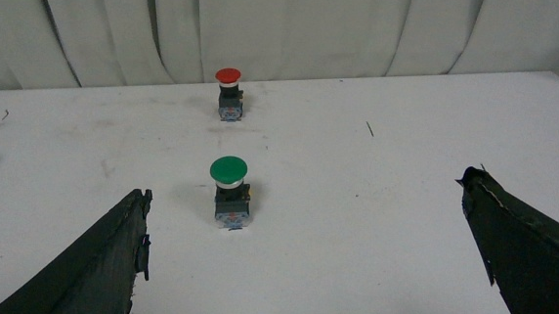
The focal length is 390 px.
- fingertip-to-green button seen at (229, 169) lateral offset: left by 1.5 inches
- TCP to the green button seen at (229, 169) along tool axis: 9.2 inches
